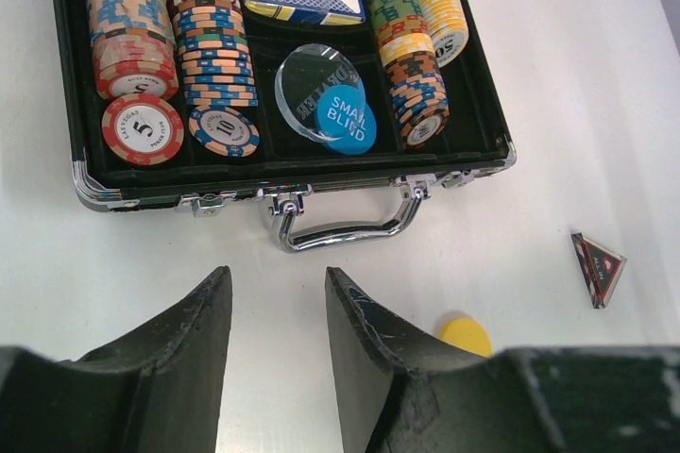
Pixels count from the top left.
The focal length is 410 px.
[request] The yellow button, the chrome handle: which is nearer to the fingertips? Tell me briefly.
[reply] The answer is the chrome handle.
